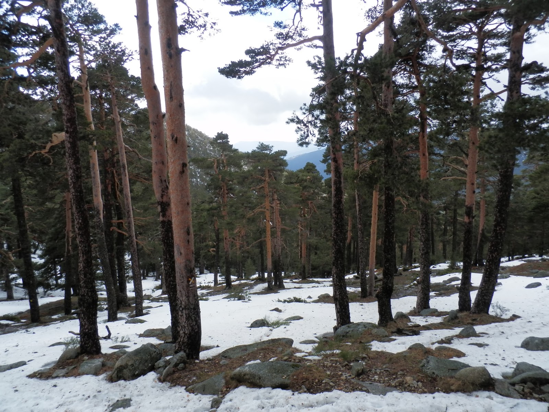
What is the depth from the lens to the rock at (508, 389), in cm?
389.3
